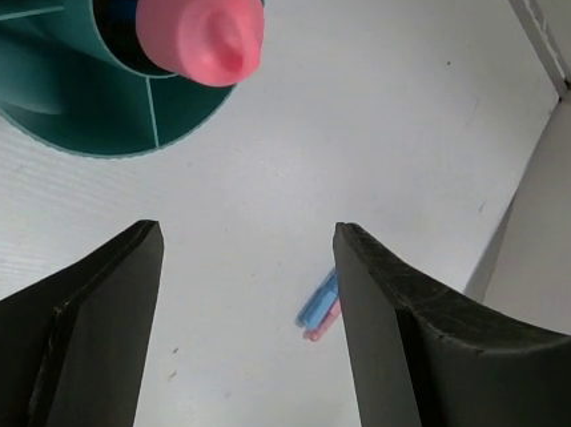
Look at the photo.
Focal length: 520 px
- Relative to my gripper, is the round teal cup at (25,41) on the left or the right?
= left
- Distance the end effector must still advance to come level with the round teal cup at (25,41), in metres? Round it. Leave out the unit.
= 0.15
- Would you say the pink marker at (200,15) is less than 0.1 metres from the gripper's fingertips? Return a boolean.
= true
